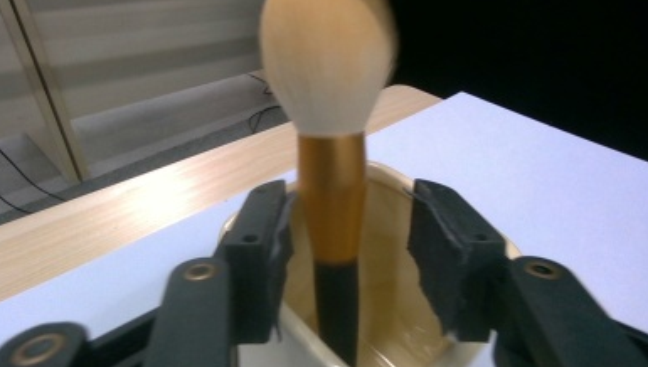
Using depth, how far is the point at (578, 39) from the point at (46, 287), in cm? 86.7 cm.
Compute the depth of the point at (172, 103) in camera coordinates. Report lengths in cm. 148.9 cm.
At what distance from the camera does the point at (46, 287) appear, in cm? 21.2 cm.
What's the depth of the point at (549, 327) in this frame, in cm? 5.5 cm.
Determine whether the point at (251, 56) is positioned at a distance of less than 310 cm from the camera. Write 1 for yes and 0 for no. 1
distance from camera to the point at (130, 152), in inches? 56.2 in.
